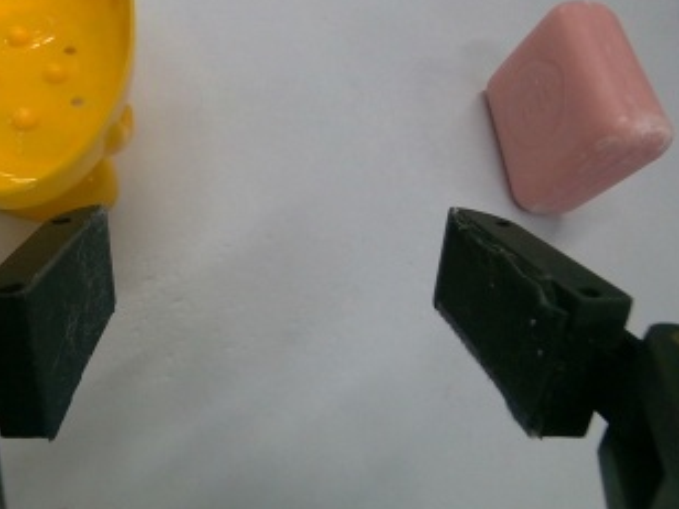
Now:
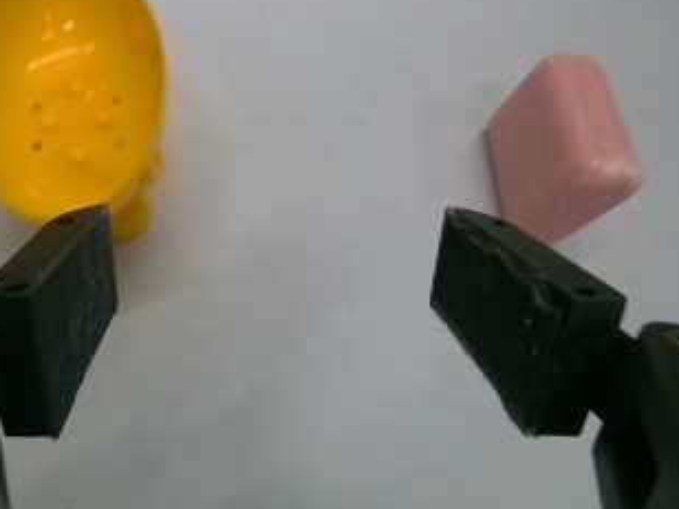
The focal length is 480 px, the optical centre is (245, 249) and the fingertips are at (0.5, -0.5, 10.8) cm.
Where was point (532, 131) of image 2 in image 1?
[544, 88]
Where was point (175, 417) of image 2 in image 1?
[160, 417]
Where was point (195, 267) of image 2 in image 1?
[173, 251]
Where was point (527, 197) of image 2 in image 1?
[541, 162]
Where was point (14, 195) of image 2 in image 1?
out of view
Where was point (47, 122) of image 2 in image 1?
out of view
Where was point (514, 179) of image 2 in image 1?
[524, 143]
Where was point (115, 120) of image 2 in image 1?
[70, 73]
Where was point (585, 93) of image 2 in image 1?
[603, 44]
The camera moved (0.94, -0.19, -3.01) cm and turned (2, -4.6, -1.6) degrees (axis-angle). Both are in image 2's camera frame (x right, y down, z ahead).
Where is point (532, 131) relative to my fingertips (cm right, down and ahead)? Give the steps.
In image 1: (544, 88)
Lens distortion: small
Corrected for the turn = (544, 88) rotated by (-2, 4.6, 1.6) degrees = (601, 107)
Disparity in x = 601 − 532 = 69 px
Pixels from centre = 601 − 245 = 356 px
Depth = (focal length × move right − pixels from centre × move ahead) ÷ disparity = (480 × 0.94 − 356 × (-3.01)) ÷ 69 = (451.2 − (-1071.56)) ÷ 69 = 1522.76 ÷ 69 = 22.1 cm
Right of the camera ≈ 13.4 cm
Down from the camera ≈ -5.5 cm
Offset = (right, down, depth) − fingertips = (13.4, -5.5, 22.1) − (0.5, -0.5, 10.8) = (12.9, -5.0, 11.3) cm
Is that point where the fingertips would close? no
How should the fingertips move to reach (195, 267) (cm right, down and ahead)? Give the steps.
In image 1: (173, 251)
Lens distortion: small
Corrected for the turn = (173, 251) rotated by (-2, 4.6, 1.6) degrees = (212, 266)
Disparity in x = 212 − 195 = 17 px
Pixels from centre = 212 − 245 = -33 px
Depth = (focal length × move right − pixels from centre × move ahead) ÷ disparity = (480 × 0.94 − (-33) × (-3.01)) ÷ 17 = (451.2 − 99.33) ÷ 17 = 351.87 ÷ 17 = 20.7 cm
Right of the camera = (x − centre x) × depth ÷ focal length = (195 − 245) × 20.7 ÷ 480 = -2.2 cm
Down from the camera = (y − centre y) × depth ÷ focal length = (267 − 249) × 20.7 ÷ 480 = 0.8 cm
Offset = (right, down, depth) − fingertips = (-2.2, 0.8, 20.7) − (0.5, -0.5, 10.8) = (-2.7, 1.3, 9.9) cm
Is that point where the fingertips would close? no
